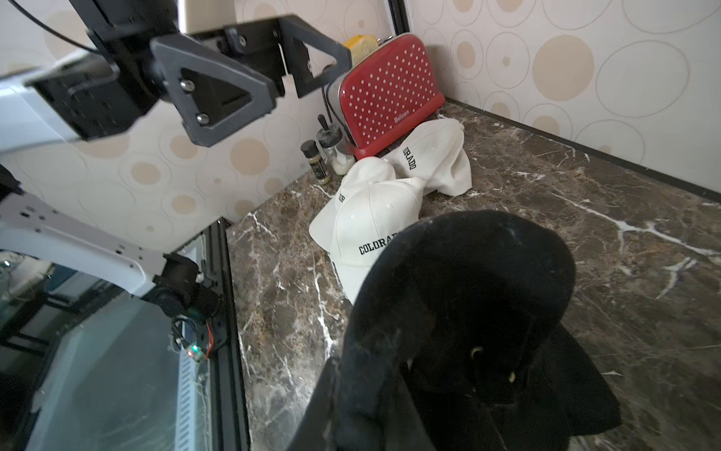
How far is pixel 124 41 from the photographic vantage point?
224 millimetres

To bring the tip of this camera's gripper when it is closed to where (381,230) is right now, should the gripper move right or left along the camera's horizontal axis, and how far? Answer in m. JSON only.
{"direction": "right", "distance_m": 0.035}

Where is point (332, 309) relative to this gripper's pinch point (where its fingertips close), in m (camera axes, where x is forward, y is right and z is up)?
(0.356, -0.048, -0.092)

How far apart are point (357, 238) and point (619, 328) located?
13.58 inches

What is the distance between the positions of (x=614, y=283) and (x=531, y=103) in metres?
0.374

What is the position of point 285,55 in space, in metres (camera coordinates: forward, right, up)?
(0.252, -0.073, 0.157)

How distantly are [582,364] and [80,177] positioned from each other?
3.114ft

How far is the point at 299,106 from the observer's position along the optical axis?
0.721m

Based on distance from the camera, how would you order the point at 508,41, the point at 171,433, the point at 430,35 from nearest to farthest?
the point at 171,433 < the point at 508,41 < the point at 430,35

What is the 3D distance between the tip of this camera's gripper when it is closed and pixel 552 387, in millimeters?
249

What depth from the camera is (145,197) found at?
0.663 metres

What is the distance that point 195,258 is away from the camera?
70.1 centimetres

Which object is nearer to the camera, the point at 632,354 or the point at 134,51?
the point at 134,51

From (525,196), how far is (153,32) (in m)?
0.530

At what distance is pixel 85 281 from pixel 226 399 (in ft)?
2.535

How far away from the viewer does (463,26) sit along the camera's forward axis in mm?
567

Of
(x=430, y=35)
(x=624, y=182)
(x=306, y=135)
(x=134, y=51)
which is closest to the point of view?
(x=134, y=51)

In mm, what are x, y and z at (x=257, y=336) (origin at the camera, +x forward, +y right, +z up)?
(479, -194, -200)

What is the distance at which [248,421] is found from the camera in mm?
396

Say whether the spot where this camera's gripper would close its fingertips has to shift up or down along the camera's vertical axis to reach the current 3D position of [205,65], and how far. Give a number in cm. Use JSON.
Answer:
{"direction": "up", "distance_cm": 14.4}

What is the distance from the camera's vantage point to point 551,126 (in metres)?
0.517

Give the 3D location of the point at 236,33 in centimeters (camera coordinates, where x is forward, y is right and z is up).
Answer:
(20.5, -10.0, 14.5)

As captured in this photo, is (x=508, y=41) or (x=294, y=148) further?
(x=294, y=148)

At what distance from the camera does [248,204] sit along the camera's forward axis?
804 mm

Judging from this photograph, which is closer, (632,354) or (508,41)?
(632,354)

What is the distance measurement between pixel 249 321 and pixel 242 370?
0.085 metres

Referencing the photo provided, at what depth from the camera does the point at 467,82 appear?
2.126 ft
